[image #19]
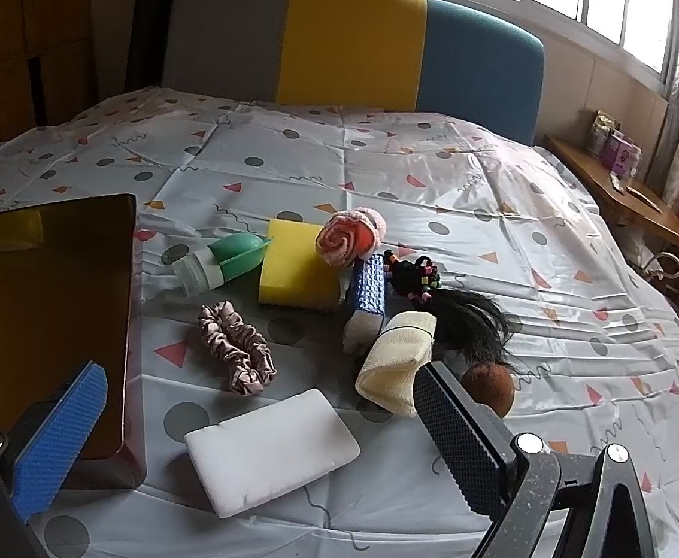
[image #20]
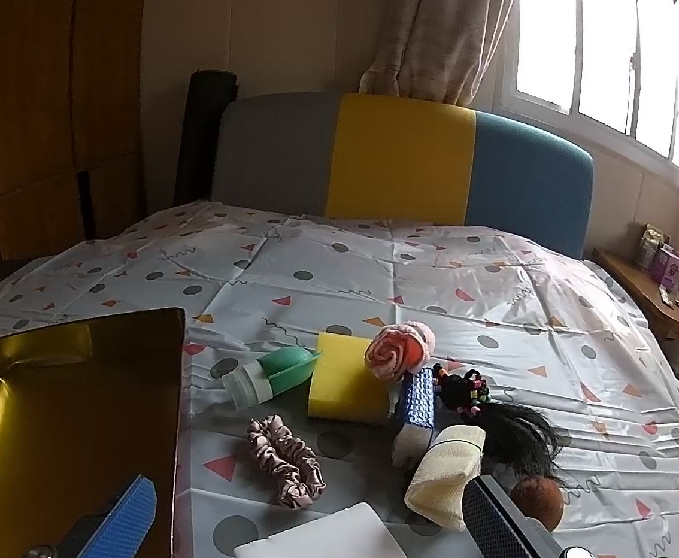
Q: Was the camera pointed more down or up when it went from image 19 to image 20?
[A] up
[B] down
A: [A] up
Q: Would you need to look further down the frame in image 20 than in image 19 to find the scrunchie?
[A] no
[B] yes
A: [B] yes
